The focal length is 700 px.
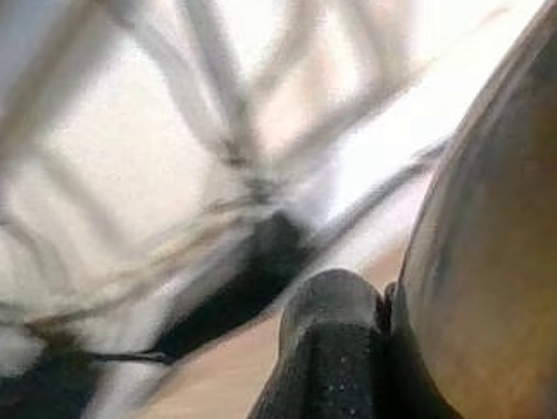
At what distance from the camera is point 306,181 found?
45.5 cm

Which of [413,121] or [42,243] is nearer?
[413,121]

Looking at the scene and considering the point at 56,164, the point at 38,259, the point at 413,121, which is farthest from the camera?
the point at 38,259

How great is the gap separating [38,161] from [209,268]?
0.524ft

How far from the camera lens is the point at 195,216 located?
20.33 inches

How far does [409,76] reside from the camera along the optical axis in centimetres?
39.8

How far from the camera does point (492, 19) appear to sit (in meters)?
0.36

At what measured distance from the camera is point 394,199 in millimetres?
394

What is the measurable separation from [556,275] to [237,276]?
1.275 feet

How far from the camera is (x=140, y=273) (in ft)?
1.86

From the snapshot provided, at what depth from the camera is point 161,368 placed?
0.53 m

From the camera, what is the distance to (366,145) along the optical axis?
42.7cm

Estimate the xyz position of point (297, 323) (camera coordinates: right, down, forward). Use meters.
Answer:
(0.002, 0.013, 0.079)

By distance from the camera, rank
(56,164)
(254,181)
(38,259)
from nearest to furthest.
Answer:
(254,181)
(56,164)
(38,259)

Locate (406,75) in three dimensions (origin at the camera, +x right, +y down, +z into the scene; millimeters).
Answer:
(74, -78, 398)

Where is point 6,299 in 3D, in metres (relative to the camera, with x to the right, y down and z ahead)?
(-0.264, 0.088, 0.683)

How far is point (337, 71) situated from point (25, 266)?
37.0 cm

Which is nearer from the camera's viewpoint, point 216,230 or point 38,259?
point 216,230

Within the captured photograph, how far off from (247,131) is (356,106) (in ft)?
0.24

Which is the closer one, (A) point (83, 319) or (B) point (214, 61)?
(B) point (214, 61)

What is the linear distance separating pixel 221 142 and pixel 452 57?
0.526 ft

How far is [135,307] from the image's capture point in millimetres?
593

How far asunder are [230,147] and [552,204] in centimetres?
39.4
